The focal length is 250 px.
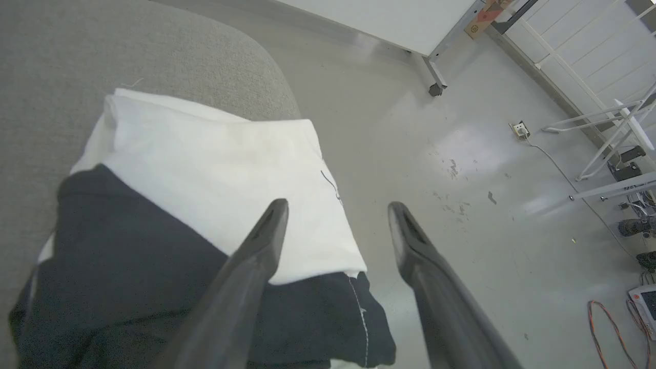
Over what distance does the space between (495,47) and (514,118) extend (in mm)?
1103

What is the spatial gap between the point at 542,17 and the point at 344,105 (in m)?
2.719

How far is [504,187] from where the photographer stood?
109.7cm

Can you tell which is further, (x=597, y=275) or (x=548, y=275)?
(x=597, y=275)

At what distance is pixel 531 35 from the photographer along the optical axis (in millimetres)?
2341

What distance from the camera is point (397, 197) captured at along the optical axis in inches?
30.39

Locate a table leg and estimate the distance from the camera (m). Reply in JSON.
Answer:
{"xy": [435, 87], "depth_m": 1.138}

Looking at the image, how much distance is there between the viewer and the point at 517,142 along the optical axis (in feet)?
4.612

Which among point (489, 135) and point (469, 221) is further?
point (489, 135)

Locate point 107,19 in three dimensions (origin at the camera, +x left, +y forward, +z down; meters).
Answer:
(0.169, 0.184, -0.127)

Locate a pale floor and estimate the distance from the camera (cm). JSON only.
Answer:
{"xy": [461, 154], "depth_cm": 106.3}

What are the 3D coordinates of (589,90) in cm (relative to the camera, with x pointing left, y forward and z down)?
(-245.9, 223.2, -87.6)

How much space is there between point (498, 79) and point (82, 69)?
228.5 centimetres

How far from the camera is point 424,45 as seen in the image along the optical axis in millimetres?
1071

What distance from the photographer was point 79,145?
0.452 ft

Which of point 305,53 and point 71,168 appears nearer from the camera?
point 71,168

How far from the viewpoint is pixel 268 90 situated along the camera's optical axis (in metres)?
0.240

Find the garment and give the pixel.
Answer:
(205, 185)

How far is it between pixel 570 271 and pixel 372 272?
1.039 meters

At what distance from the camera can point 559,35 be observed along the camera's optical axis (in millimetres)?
2217
